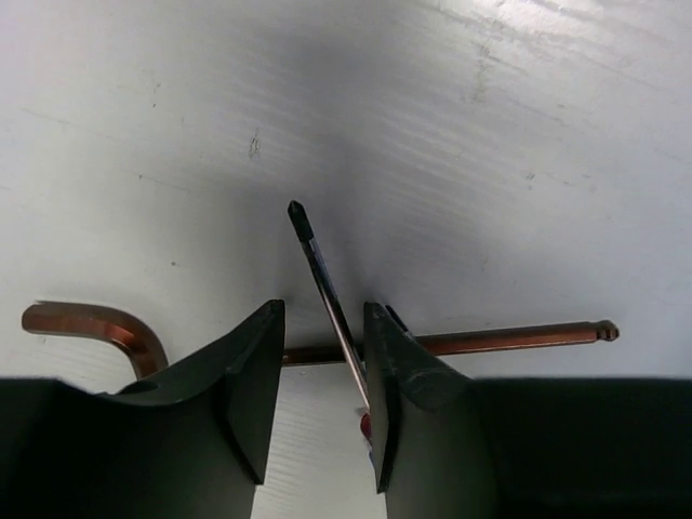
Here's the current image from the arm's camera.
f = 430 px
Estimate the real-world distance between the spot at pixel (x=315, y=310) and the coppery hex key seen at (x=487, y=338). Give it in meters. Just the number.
0.062

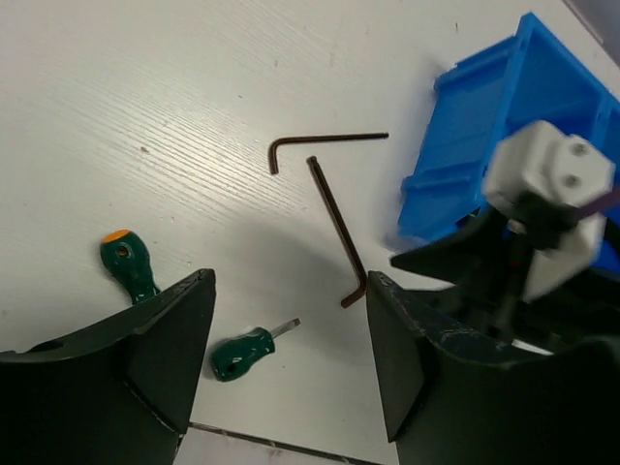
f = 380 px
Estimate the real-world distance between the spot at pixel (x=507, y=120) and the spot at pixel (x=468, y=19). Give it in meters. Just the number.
0.139

